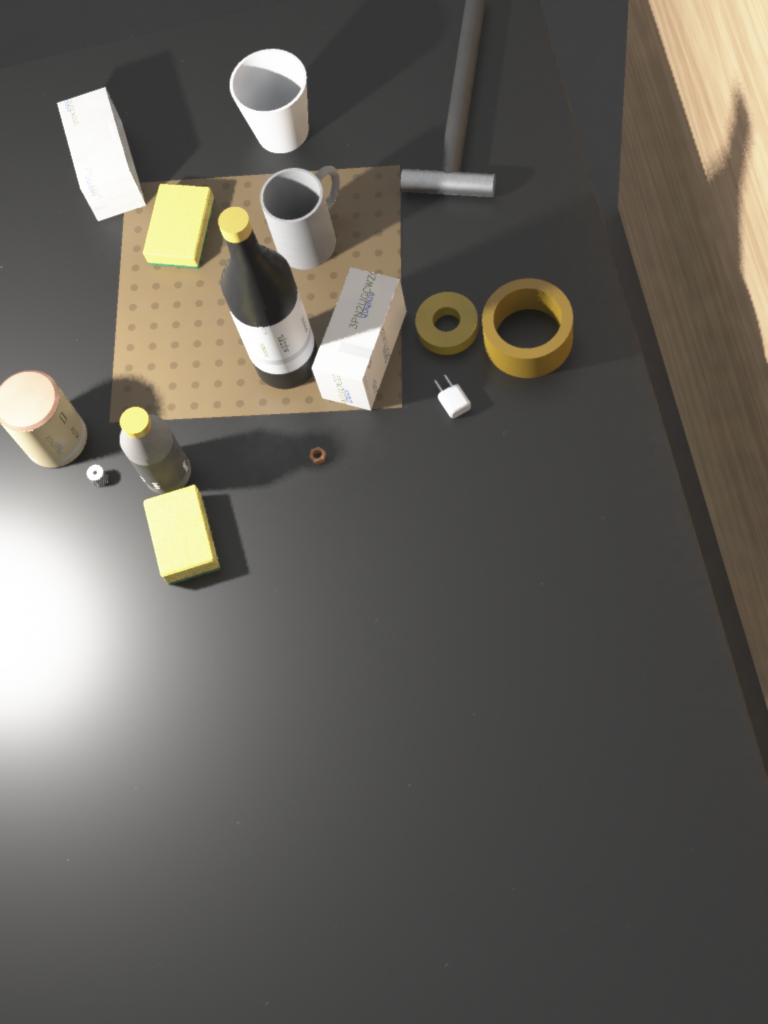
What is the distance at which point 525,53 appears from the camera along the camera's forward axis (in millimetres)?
1871

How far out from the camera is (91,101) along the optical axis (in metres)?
1.830

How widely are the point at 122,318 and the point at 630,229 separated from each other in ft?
3.382

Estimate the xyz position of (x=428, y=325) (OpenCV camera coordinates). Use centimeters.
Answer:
(5.1, -21.3, 172.8)

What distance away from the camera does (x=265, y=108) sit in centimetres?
186.6

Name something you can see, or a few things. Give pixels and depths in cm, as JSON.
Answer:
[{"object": "mug", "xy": [294, 202], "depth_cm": 178.2}, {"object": "sponge", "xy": [179, 226], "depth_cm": 180.4}]

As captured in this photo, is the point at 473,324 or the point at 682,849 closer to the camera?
the point at 682,849

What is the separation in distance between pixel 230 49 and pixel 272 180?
298mm

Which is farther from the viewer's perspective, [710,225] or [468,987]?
[710,225]

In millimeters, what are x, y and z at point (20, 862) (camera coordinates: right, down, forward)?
(-379, 366, 1577)

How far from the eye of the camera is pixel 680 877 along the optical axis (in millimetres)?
1496

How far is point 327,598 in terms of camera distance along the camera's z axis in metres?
1.643

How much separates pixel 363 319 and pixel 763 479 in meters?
0.588

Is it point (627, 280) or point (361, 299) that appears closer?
point (361, 299)

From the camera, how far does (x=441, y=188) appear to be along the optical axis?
179.2cm

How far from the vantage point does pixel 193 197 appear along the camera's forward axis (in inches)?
71.52

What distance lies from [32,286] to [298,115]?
0.381 meters

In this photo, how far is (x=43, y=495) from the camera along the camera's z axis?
172.8 centimetres
